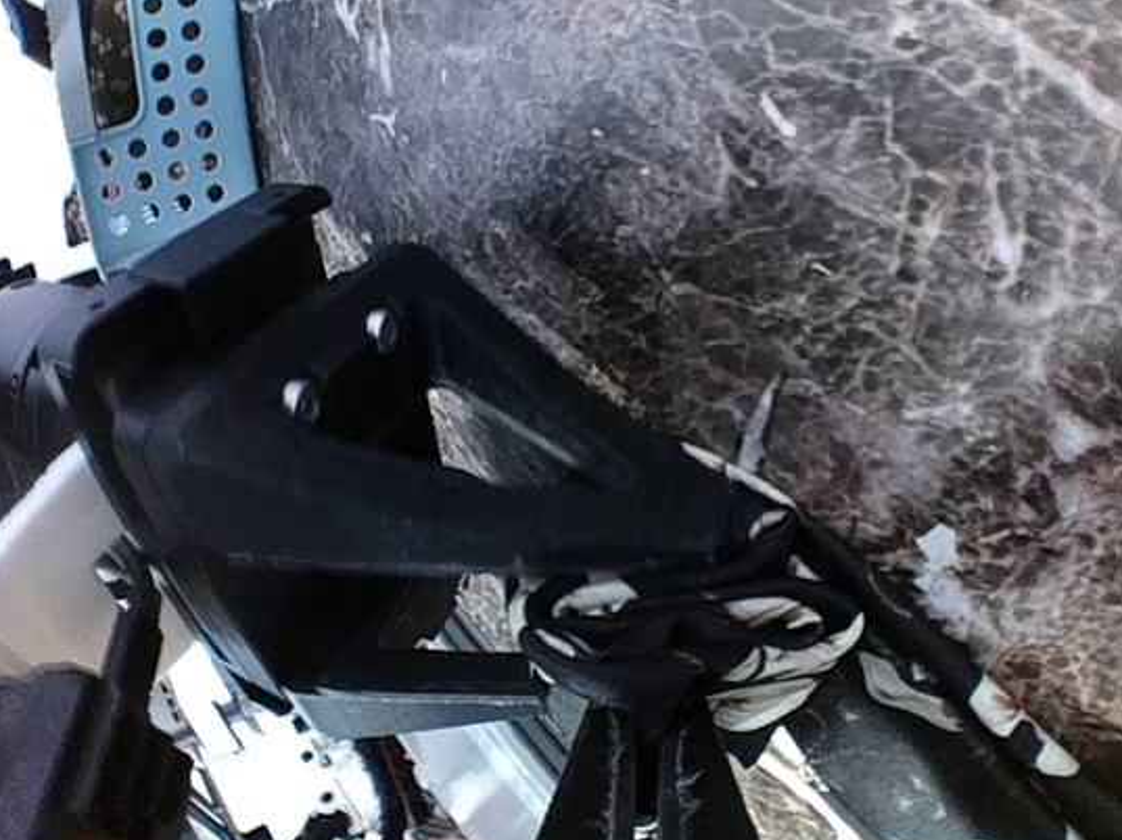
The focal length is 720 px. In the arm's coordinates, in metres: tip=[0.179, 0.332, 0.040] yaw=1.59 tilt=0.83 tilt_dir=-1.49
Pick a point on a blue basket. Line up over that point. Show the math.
Blue basket: pixel (164, 168)
Spot straight below the gripper: (784, 616)
Gap right in the image ≈ -0.288 m
Gap up in the image ≈ 0.047 m
Image right, in the arm's axes = (cos(yaw), sin(yaw)) = (cos(1.59), sin(1.59)) = (-0.019, 1.000)
Image up, in the arm's axes = (-sin(yaw), cos(yaw)) = (-1.000, -0.019)
Move = gap right × image right + gap up × image up = -0.288 × (-0.019, 1.000) + 0.047 × (-1.000, -0.019) = (-0.042, -0.289) m
Target = tip + move = (0.179, 0.332) + (-0.042, -0.289) = (0.137, 0.043) m
Length of the move = √((-0.042)² + (-0.289)²) = 0.292 m
Lined up to begin with (within 0.02 m)? 0.292 ≥ 0.02, so no
